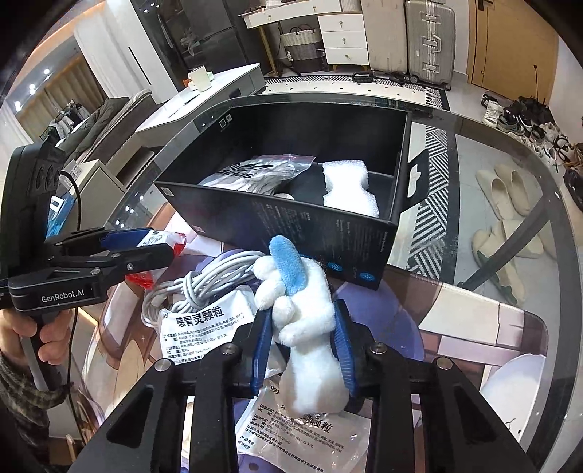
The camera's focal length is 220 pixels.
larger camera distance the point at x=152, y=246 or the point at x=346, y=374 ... the point at x=152, y=246
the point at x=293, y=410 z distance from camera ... 9.4 cm
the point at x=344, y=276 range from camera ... 14.6 cm
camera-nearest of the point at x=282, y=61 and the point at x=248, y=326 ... the point at x=248, y=326
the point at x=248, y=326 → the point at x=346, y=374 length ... 4.8 cm
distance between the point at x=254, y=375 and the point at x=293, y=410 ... 4.8 cm
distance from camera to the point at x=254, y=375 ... 6.8 cm
